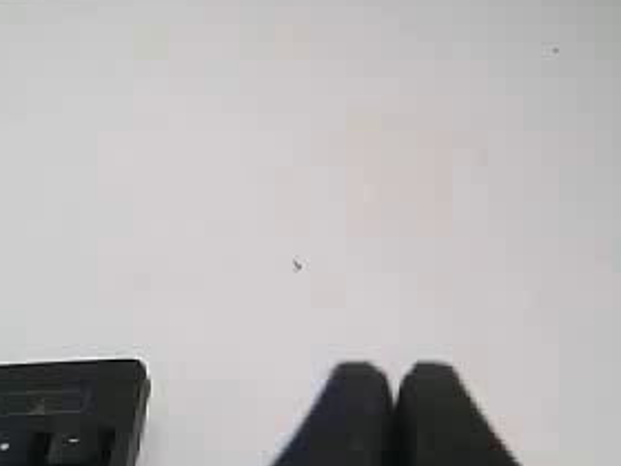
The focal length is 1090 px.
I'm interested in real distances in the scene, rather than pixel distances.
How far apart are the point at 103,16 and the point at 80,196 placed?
0.196m

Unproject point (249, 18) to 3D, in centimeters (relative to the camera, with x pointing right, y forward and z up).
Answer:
(-3.6, 63.9, 12.5)

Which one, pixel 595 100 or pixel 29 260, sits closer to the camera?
pixel 29 260

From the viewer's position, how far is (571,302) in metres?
0.415

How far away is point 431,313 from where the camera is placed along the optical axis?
0.413m

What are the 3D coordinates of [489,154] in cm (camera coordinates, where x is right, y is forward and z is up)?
(8.3, 50.4, 3.7)

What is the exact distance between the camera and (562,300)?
416mm

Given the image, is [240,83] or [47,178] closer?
[47,178]

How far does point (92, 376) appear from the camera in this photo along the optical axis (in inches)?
14.23

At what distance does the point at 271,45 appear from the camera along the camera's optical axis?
608 mm

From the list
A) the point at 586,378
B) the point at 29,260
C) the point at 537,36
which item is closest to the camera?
the point at 586,378

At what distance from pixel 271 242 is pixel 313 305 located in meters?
0.046

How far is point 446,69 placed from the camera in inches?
22.66

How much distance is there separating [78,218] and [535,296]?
0.198 meters

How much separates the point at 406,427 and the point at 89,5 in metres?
0.602

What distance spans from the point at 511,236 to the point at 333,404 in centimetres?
35.6

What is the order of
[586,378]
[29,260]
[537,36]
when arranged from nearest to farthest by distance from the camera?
[586,378]
[29,260]
[537,36]

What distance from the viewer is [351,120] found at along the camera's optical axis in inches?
21.05

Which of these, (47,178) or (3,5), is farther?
(3,5)

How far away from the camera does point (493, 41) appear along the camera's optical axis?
0.600 m

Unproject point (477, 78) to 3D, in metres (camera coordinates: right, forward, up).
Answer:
(0.088, 0.565, 0.081)

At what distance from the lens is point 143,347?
0.406 metres

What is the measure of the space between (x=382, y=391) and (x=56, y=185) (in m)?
0.412
